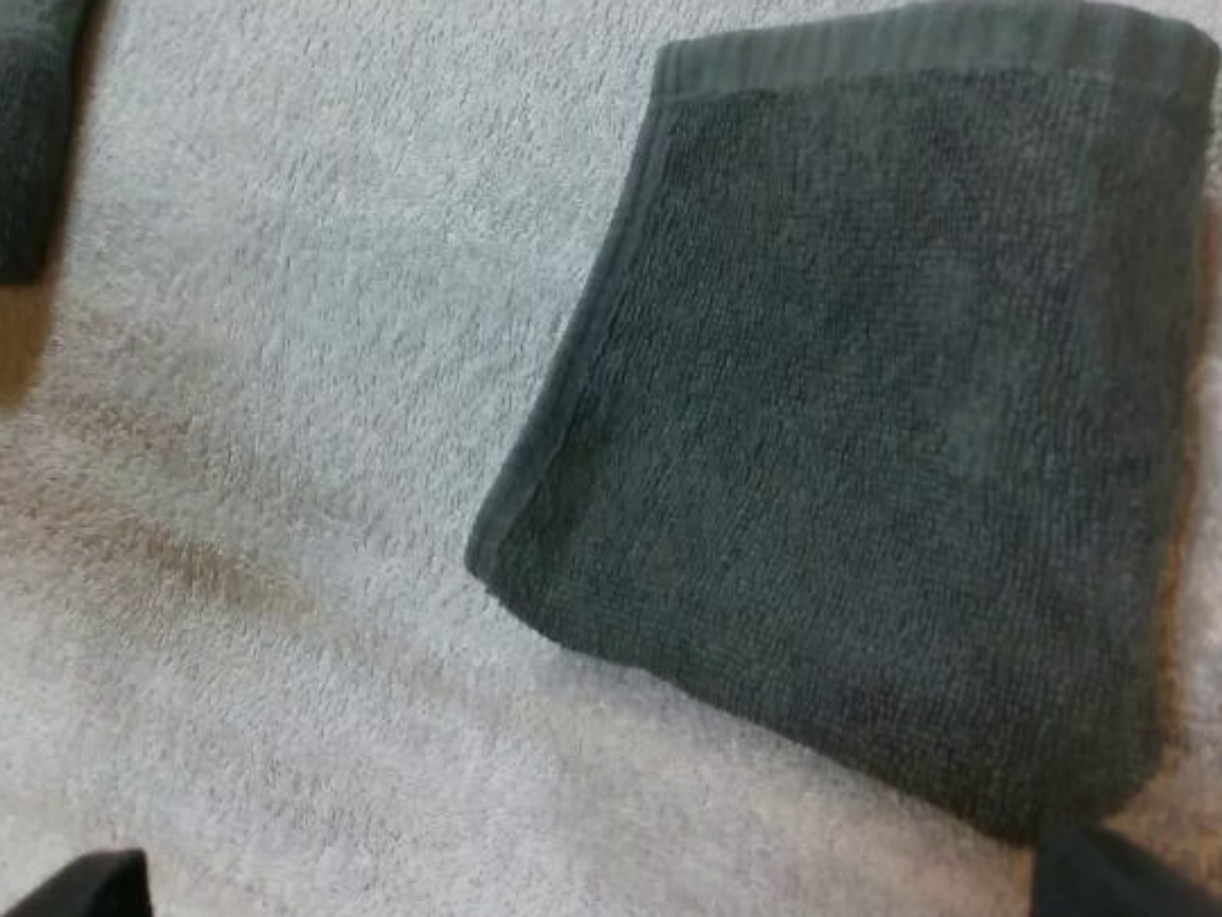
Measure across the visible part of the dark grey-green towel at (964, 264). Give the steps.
Actual size ≈ 16.6 cm
Endpoints: (780, 732), (1068, 1)
Size in the image = √((1068 - 780)² + (732 - 1)²) = 786 px
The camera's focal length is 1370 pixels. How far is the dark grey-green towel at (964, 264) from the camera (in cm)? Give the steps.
Depth = focal length · actual size / size in the image = 1370 · 16.6 / 786 = 28.9 cm
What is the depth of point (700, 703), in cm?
32.9
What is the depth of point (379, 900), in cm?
35.9
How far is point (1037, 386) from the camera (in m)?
0.279
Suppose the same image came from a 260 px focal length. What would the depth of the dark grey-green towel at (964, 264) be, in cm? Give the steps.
Depth = focal length · actual size / size in the image = 260 · 16.6 / 786 = 5.5 cm
